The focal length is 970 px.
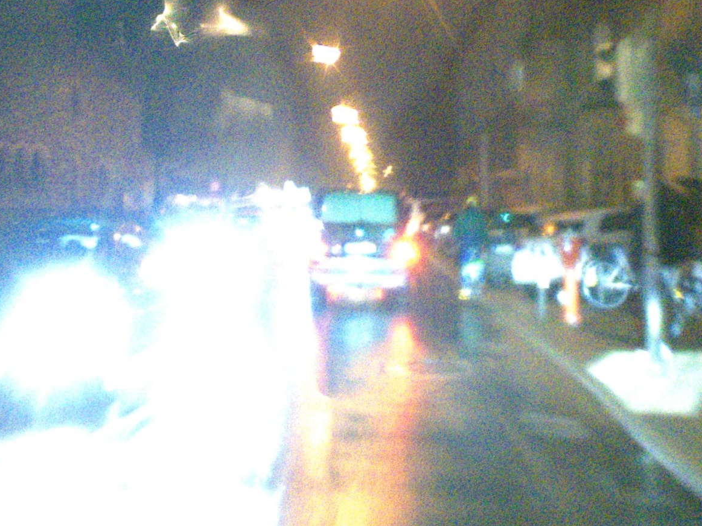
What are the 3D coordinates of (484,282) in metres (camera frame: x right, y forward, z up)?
(2.30, 16.68, -0.31)

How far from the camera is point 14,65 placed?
4490 centimetres

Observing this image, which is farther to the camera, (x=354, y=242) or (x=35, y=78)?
(x=35, y=78)

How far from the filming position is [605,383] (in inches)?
327

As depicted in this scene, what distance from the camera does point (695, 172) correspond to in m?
22.9

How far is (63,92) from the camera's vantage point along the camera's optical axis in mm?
47353

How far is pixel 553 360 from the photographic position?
9.36 metres

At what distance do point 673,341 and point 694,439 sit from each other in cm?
358

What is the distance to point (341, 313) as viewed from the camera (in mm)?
16565

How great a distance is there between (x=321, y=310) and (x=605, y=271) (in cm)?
477

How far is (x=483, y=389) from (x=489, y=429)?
1.39m

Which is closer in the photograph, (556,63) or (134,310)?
(134,310)

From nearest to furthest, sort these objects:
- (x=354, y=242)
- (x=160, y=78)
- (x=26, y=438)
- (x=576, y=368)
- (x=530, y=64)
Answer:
(x=26, y=438)
(x=576, y=368)
(x=354, y=242)
(x=530, y=64)
(x=160, y=78)

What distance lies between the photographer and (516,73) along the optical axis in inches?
2330

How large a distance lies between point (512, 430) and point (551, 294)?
7138 millimetres

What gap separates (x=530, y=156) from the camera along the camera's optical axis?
56489mm

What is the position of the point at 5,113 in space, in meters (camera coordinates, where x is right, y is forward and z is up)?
(-15.60, 44.58, 6.48)

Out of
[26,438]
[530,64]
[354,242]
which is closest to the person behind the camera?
[26,438]

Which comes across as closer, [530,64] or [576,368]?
[576,368]

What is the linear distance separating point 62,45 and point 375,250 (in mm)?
35502

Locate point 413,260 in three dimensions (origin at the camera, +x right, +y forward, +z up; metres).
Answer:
(1.07, 16.66, 0.04)

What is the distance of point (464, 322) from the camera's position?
54.9 ft

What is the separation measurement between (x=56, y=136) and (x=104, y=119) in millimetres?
4334
